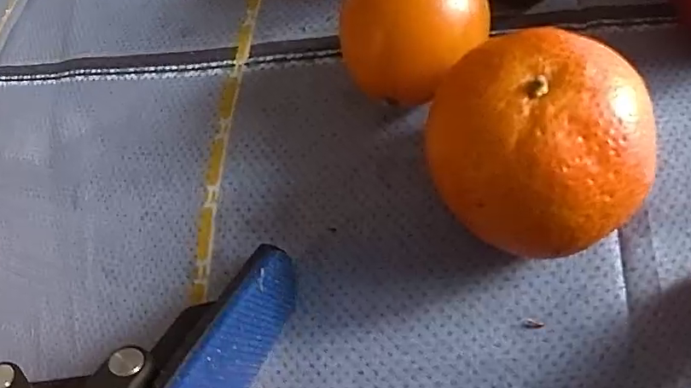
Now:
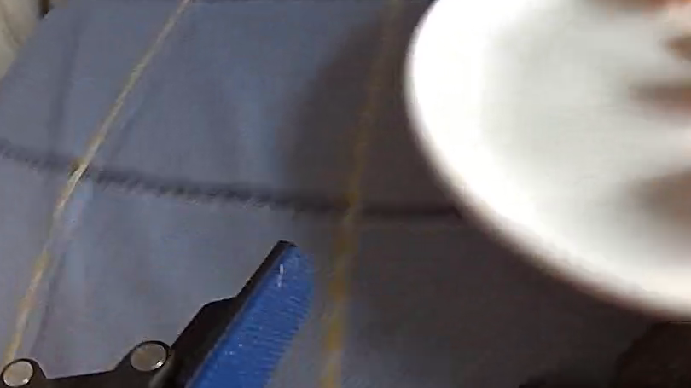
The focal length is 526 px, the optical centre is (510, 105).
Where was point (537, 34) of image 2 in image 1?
out of view
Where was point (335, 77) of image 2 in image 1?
out of view
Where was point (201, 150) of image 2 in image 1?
out of view
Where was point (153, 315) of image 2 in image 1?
out of view
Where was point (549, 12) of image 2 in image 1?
out of view
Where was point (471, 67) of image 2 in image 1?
out of view
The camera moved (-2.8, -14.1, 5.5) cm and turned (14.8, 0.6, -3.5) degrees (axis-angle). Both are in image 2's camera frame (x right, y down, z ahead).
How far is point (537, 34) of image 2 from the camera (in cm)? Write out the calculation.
Same point in image 1: out of view, so can't triangulate
Depth ≈ 28.7 cm
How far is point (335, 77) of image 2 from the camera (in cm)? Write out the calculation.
Same point in image 1: out of view, so can't triangulate
Depth ≈ 26.7 cm
